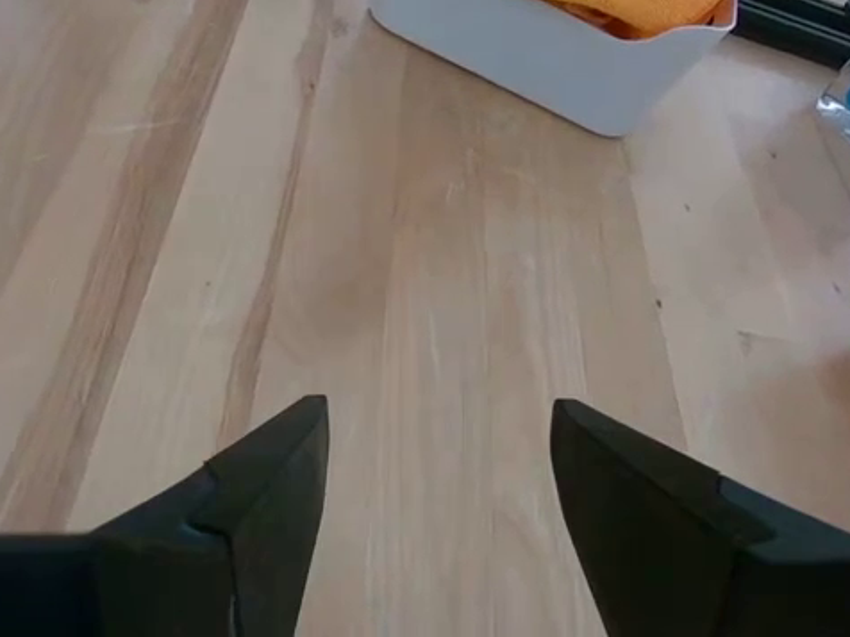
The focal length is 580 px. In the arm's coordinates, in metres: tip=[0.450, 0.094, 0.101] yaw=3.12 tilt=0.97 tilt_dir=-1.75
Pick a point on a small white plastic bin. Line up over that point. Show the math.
Small white plastic bin: pixel (595, 75)
Spot straight below the gripper: (353, 544)
Gap right in the image ≈ 0.125 m
Gap up in the image ≈ 0.253 m
Image right, in the arm's axes = (cos(yaw), sin(yaw)) = (cos(3.12), sin(3.12)) = (-1.000, 0.022)
Image up, in the arm's axes = (-sin(yaw), cos(yaw)) = (-0.022, -1.000)
Move = gap right × image right + gap up × image up = 0.125 × (-1.000, 0.022) + 0.253 × (-0.022, -1.000) = (-0.131, -0.250) m
Target = tip + move = (0.450, 0.094) + (-0.131, -0.250) = (0.319, -0.156) m
Length of the move = √((-0.131)² + (-0.250)²) = 0.282 m
Lined up to begin with (within 0.02 m)? 0.282 ≥ 0.02, so no
